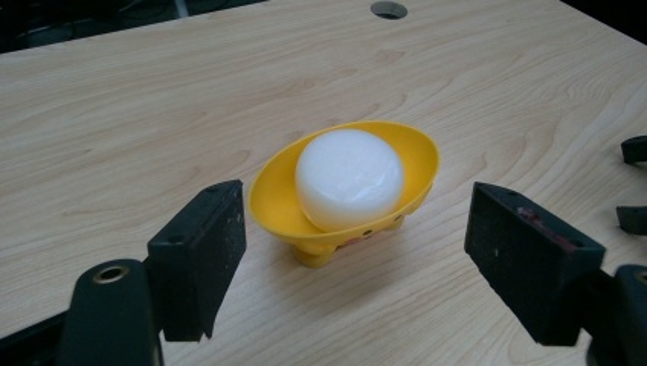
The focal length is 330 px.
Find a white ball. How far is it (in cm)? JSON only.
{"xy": [348, 177], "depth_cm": 18.8}
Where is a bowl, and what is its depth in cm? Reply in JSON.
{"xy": [415, 153], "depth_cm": 22.5}
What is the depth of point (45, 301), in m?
0.20
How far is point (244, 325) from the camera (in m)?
0.20
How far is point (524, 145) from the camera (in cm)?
29.8
